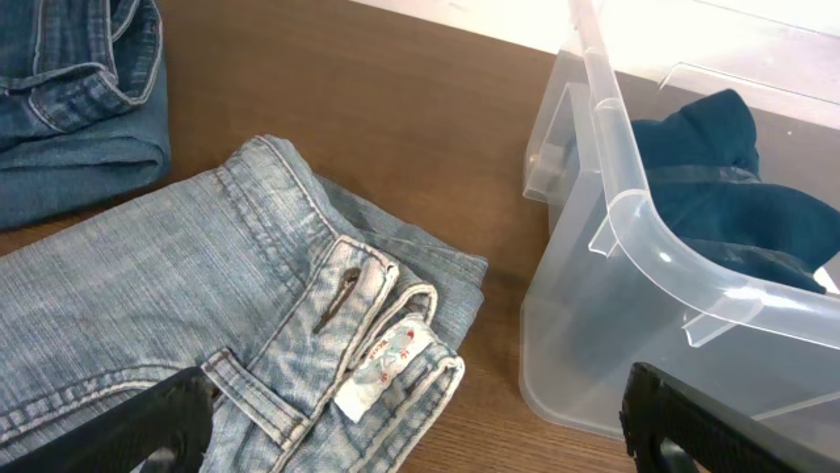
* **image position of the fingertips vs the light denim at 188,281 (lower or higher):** lower
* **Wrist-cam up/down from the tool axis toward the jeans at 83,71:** up
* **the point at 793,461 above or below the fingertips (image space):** below
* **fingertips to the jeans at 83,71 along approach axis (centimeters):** 18
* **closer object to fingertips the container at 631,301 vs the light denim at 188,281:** container
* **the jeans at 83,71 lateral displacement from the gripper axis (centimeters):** left: 19
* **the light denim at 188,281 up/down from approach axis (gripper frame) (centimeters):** down: 3
